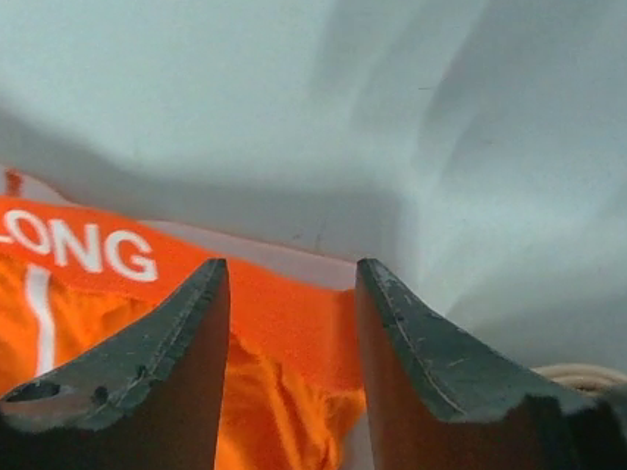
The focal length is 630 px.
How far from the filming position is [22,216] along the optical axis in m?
0.21

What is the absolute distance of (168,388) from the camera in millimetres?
76

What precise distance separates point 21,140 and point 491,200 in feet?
0.53

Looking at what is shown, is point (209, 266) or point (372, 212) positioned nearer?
point (209, 266)

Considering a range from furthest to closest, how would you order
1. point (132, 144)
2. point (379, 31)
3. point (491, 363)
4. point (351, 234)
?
1. point (132, 144)
2. point (351, 234)
3. point (379, 31)
4. point (491, 363)

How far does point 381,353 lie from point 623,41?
0.09 meters

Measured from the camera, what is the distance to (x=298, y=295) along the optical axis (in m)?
0.18

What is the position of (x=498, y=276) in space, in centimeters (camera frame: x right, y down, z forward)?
(4.7, 1.0, 16.2)

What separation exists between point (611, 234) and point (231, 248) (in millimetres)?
101

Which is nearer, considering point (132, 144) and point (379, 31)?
point (379, 31)

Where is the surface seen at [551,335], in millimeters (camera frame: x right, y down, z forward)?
(59, 25, 161)

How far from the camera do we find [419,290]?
0.17 metres

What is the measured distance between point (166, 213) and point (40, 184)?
0.172 ft

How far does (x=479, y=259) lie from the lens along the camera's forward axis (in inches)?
6.42

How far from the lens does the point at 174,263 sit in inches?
7.60

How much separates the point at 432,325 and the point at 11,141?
18.0 cm

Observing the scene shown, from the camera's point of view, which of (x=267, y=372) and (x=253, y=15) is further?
(x=267, y=372)

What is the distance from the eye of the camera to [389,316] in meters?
0.10

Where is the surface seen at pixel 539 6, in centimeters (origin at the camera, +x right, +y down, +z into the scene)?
(5.0, -5.1, 13.8)

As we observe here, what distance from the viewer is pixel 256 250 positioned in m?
0.19

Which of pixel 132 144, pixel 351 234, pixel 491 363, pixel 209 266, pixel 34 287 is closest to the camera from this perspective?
pixel 491 363

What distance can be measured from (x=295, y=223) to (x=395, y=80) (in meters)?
0.05

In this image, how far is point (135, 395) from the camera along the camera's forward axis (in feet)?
0.23
